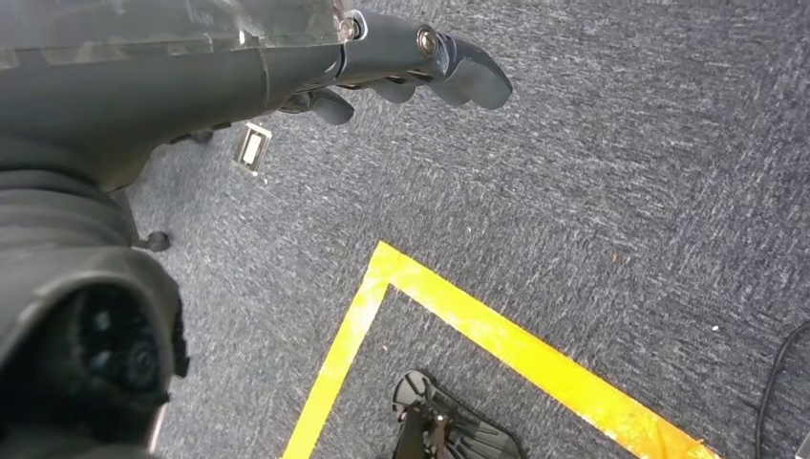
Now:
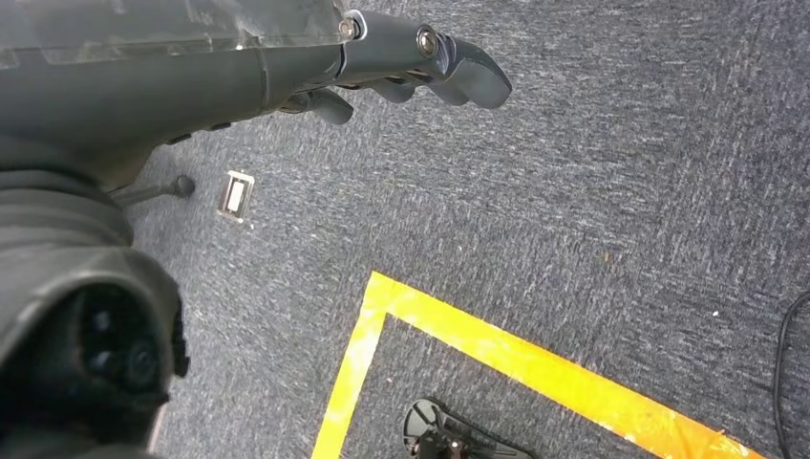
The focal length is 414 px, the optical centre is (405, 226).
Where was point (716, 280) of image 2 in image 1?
[722, 296]
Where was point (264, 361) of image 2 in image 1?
[266, 314]
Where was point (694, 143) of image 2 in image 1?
[724, 153]
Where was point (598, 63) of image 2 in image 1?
[637, 55]
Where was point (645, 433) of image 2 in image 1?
[625, 432]
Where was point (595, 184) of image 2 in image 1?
[614, 182]
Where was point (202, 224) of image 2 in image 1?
[217, 172]
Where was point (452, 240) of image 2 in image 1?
[462, 220]
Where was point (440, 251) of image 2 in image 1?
[449, 229]
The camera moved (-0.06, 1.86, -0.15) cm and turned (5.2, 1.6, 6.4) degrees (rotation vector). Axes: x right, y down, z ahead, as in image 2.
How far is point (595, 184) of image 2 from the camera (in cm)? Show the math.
In image 1: (614, 182)
Lens distortion: small
Corrected for the turn = (614, 182) rotated by (-5.2, -1.6, -6.4) degrees = (594, 198)
Parallax in y = 198 - 184 = 14 px
Pixels from centre = 198 - 226 = -28 px
Depth = (focal length * move down - pixels from centre * move ahead) / parallax = (414 * 1.86 - (-28) * (-0.15)) / 14 = (770.04 - 4.2) / 14 = 765.84 / 14 = 54.7 cm
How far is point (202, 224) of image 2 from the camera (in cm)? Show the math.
In image 1: (217, 172)
Lens distortion: small
Corrected for the turn = (217, 172) rotated by (-5.2, -1.6, -6.4) degrees = (201, 231)
Parallax in y = 231 - 224 = 7 px, too small to triangulate
Depth by eye: about 105.7 cm
